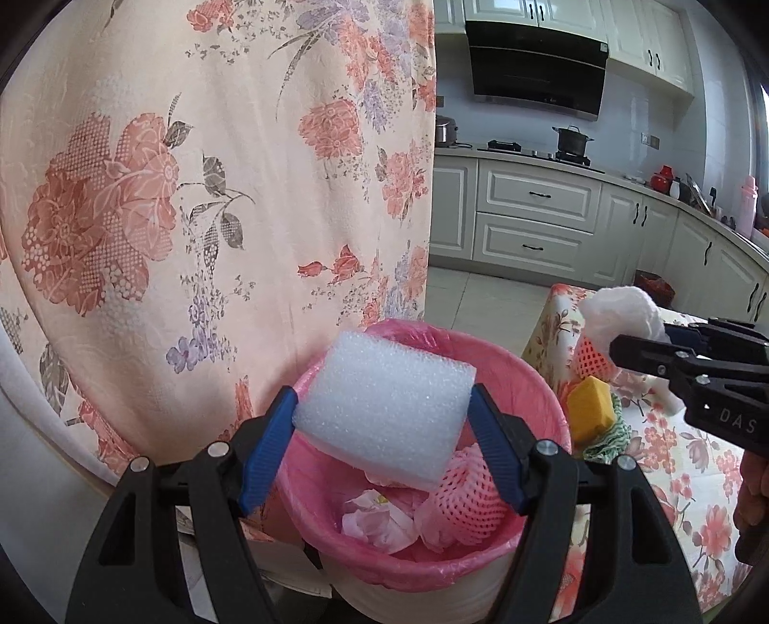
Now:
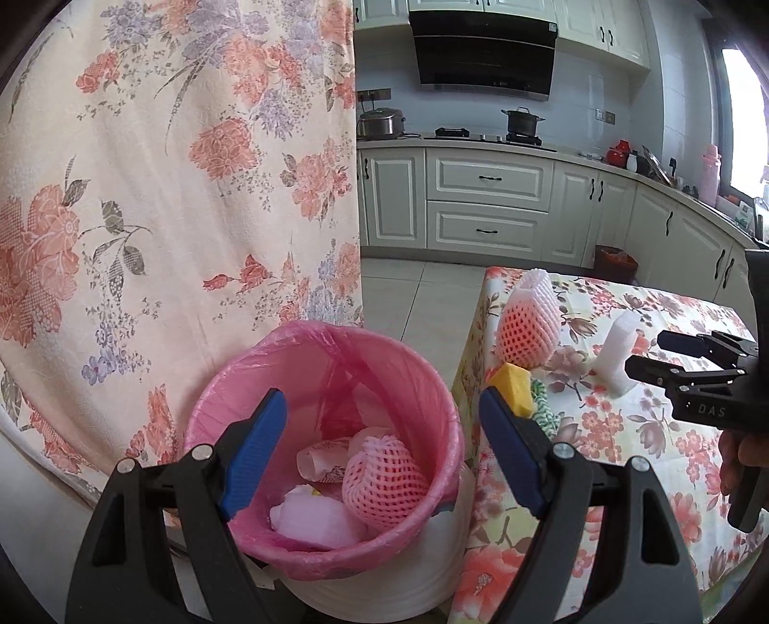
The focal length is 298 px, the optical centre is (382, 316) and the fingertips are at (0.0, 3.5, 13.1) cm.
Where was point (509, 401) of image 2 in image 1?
[596, 412]
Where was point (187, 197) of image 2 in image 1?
[292, 172]
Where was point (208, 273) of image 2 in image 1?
[304, 258]
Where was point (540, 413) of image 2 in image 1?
[619, 423]
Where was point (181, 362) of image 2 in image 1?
[267, 352]
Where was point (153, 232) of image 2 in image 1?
[256, 202]
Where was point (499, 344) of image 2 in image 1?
[575, 359]
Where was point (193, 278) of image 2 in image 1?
[289, 261]
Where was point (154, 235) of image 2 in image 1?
[256, 206]
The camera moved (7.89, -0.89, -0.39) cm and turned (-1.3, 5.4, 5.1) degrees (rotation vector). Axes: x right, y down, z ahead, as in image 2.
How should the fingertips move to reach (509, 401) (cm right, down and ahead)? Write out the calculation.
In image 1: (596, 412)
Lens distortion: too large to triangulate
Depth ≈ 25.0 cm
Right of the camera ≈ 11.8 cm
Down from the camera ≈ 7.9 cm
From the fingertips = (right, down, depth) - fingertips = (11.8, 7.9, 25.0) - (0.0, 3.5, 13.1) = (11.8, 4.4, 11.9) cm
Between the fingers? no
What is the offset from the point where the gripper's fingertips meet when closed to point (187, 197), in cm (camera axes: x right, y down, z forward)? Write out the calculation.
In image 1: (292, 172)
Lens distortion: too large to triangulate
Depth ≈ 22.9 cm
Right of the camera ≈ -19.2 cm
Down from the camera ≈ -11.8 cm
From the fingertips = (right, down, depth) - fingertips = (-19.2, -11.8, 22.9) - (0.0, 3.5, 13.1) = (-19.2, -15.3, 9.8) cm
Between the fingers? no
